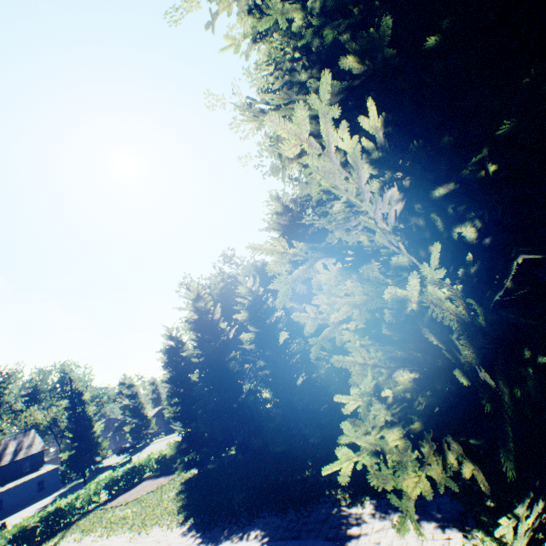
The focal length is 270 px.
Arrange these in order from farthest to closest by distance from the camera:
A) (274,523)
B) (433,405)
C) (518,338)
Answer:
1. (274,523)
2. (433,405)
3. (518,338)

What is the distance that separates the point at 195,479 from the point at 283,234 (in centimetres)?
1912

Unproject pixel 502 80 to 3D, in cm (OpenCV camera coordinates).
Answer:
(360, -301, 427)

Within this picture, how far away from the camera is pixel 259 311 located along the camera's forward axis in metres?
20.5

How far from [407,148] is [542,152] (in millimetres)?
2272

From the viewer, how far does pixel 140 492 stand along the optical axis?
23031mm

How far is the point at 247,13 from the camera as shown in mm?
9133

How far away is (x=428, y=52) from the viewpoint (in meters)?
5.05

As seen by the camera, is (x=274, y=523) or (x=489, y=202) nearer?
(x=489, y=202)

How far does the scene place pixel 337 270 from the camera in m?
5.32

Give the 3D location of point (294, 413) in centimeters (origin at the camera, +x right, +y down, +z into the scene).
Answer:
(141, 908, 1767)

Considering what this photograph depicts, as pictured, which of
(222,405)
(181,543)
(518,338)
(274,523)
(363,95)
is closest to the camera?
(518,338)

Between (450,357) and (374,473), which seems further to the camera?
(374,473)

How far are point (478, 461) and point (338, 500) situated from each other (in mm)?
7493

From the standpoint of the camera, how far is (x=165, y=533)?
535 inches

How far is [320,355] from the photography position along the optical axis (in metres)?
17.9

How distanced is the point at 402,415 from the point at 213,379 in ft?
57.5

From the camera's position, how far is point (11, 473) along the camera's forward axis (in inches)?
1783

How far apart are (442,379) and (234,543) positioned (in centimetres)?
1104

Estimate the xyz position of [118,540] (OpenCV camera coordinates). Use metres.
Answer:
(-8.55, 14.76, 15.07)

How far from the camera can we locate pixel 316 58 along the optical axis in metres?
6.59

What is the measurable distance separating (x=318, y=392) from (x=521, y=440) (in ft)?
36.1

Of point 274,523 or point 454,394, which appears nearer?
point 454,394
